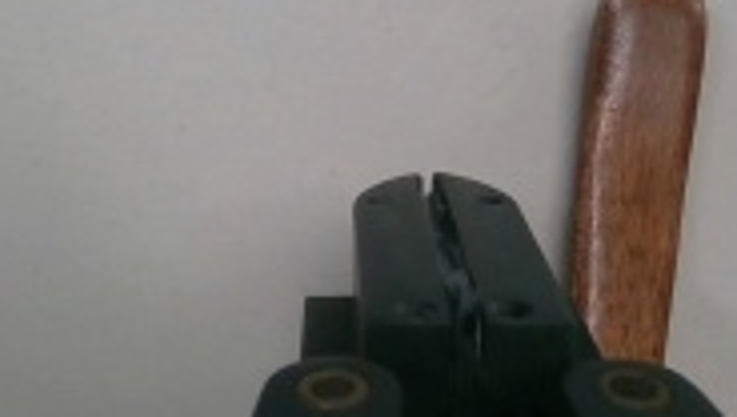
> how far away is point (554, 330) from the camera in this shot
8 cm.
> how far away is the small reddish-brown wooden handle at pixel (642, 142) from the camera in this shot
13 cm.
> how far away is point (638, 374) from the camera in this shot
7 cm.
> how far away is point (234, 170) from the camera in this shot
14 cm.
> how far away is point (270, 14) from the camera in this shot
14 cm.
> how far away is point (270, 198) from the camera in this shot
13 cm.
